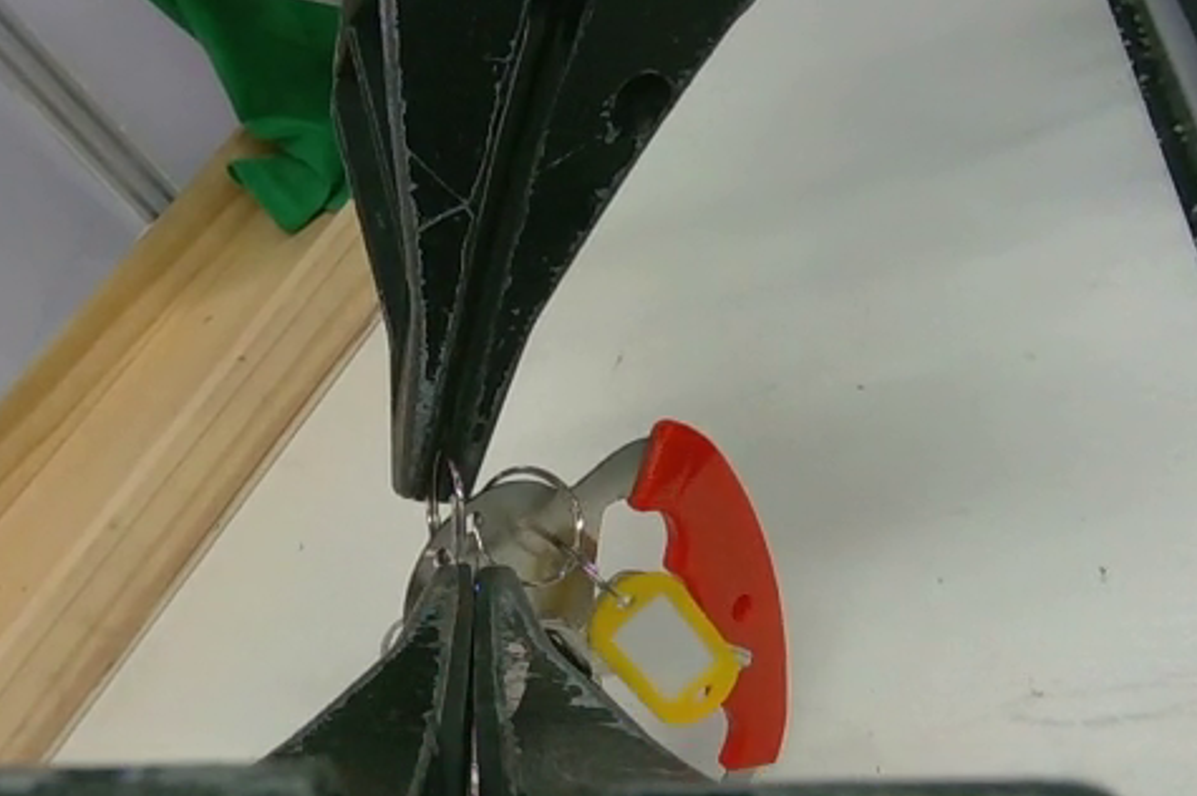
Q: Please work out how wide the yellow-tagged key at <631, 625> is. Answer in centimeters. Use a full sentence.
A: For the yellow-tagged key at <631, 625>, the width is 2.1 cm.
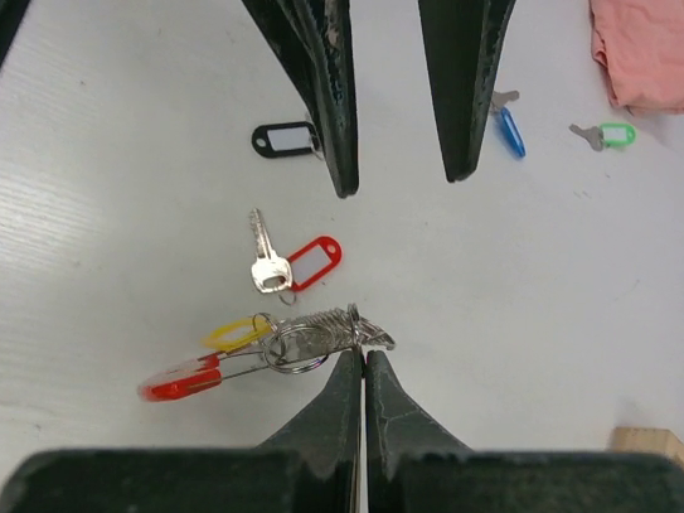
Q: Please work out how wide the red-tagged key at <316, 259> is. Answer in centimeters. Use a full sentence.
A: For the red-tagged key at <316, 259>, the width is 2.2 cm.
